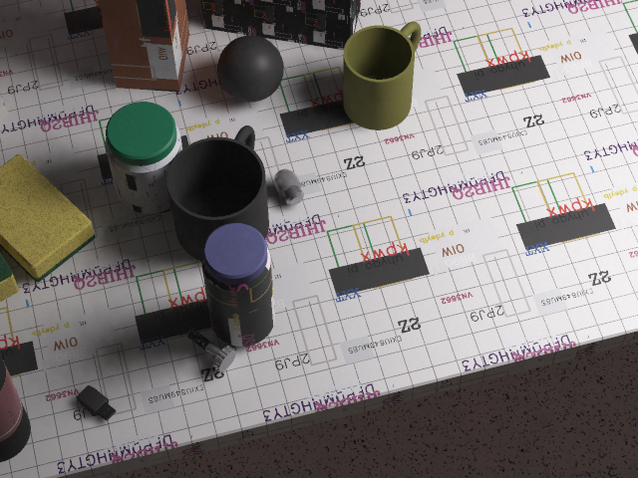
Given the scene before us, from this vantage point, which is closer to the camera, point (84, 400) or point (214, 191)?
point (84, 400)

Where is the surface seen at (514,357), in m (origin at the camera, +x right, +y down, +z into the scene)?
(0.180, 0.108, 1.371)

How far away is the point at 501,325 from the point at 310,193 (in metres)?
0.230

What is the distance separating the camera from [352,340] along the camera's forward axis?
138.2 centimetres

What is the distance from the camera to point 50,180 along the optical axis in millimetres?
1475

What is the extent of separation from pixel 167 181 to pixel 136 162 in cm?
3.4

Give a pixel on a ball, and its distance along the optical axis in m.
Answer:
(250, 69), 1.468 m

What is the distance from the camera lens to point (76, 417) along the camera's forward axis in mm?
1345

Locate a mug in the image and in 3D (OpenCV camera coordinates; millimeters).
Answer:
(217,188), at (-99, -49, 1463)

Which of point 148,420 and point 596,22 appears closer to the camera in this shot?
point 148,420

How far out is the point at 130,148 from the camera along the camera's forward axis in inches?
54.11

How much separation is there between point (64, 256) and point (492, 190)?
0.419m

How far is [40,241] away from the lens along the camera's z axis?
4.609 feet

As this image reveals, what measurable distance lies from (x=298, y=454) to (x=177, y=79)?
0.840 metres

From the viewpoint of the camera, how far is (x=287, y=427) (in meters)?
1.360

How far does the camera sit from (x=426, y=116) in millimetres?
1510

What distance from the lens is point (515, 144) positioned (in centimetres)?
149.0

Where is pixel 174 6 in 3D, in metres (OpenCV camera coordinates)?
(-0.141, -0.227, 1.459)
